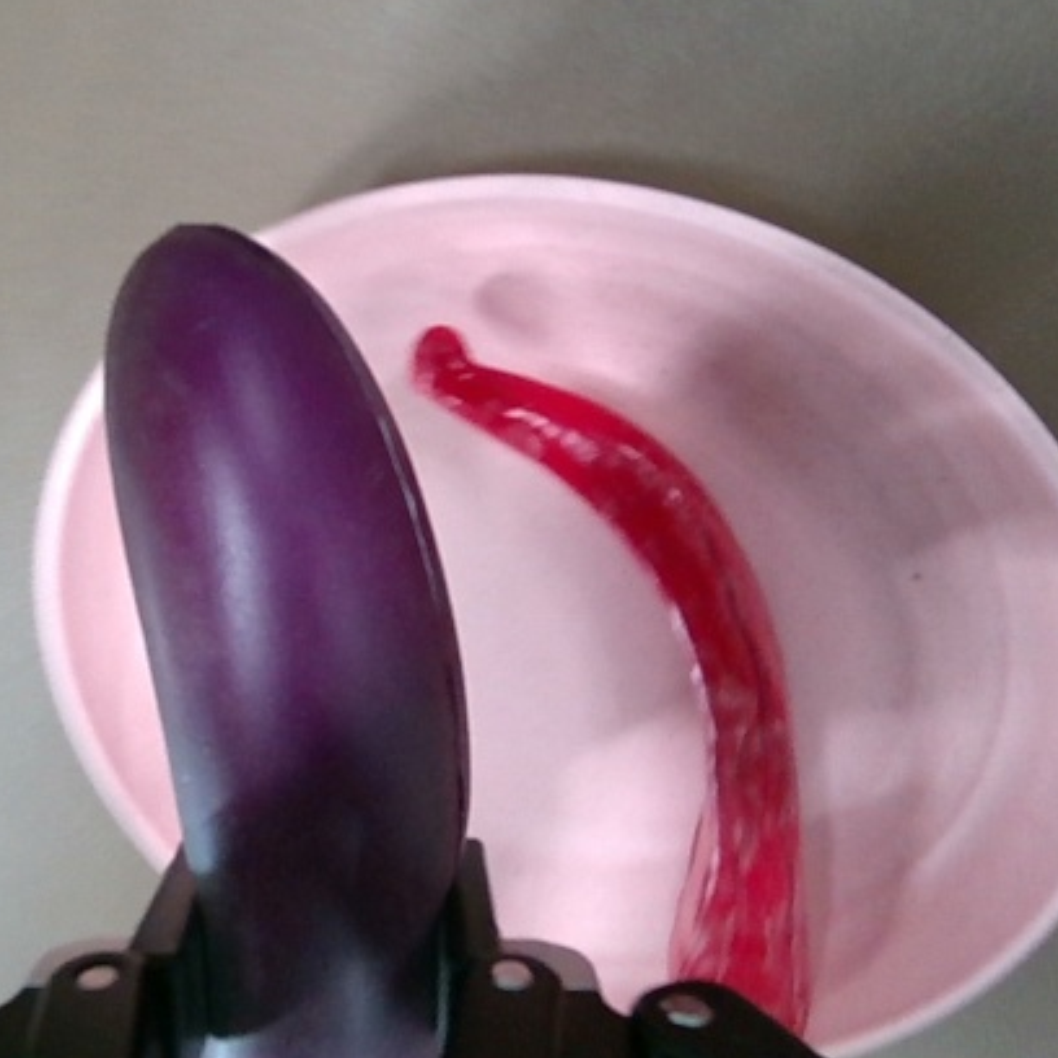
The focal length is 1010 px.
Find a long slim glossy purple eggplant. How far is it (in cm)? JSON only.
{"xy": [270, 512], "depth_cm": 10.7}
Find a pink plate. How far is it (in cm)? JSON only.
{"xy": [921, 532], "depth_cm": 16.6}
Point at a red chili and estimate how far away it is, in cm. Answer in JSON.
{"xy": [737, 934], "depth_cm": 20.4}
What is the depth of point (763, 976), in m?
0.204
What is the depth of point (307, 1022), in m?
0.123
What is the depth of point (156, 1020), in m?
0.118
